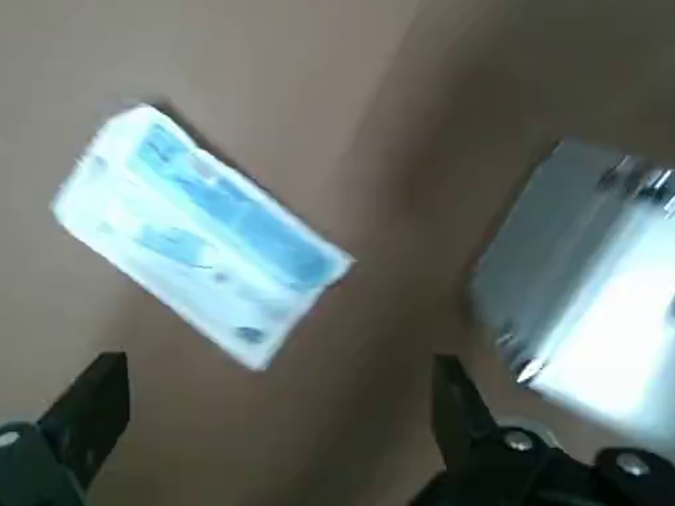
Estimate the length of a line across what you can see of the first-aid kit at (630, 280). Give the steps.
Real span ~ 16.6 cm
Endpoints: (587, 417), (666, 167)
Span in pixels = sqrt((666 - 587)**2 + (417 - 167)**2) = 262 px
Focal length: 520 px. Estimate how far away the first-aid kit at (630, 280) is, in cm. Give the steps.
Distance = focal length * real span / span in pixels = 520 * 16.6 / 262 = 32.9 cm
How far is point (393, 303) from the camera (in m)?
0.48
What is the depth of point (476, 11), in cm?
42.4
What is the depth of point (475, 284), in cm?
44.7
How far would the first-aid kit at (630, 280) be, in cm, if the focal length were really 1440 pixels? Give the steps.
Distance = focal length * real span / span in pixels = 1440 * 16.6 / 262 = 91.2 cm
